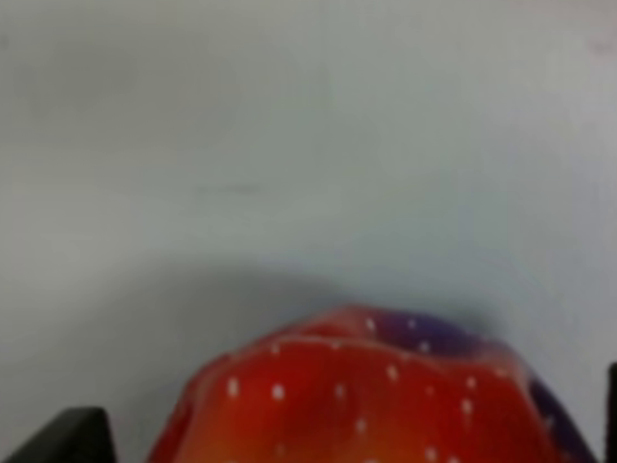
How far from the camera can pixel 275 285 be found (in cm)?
13.4

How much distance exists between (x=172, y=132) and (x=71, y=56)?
2.0 centimetres

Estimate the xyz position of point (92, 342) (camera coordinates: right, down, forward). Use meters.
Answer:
(-0.036, 0.019, 0.135)

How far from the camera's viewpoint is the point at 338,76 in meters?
0.13

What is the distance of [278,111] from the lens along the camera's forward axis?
130mm

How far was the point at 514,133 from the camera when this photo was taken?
127mm

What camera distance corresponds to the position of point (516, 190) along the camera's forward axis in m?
0.13

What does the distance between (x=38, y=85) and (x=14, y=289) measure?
3.4 centimetres

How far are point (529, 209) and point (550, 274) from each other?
11 mm

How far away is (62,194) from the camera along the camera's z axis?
0.13 meters

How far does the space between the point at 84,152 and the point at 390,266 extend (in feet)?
0.18

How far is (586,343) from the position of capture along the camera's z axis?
0.426 ft

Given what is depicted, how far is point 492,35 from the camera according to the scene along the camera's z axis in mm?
126

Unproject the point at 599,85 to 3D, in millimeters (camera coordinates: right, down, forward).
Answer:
(47, -24, 126)

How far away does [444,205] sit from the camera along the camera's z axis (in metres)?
0.13

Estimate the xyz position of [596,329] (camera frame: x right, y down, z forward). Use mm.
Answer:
(48, 16, 129)
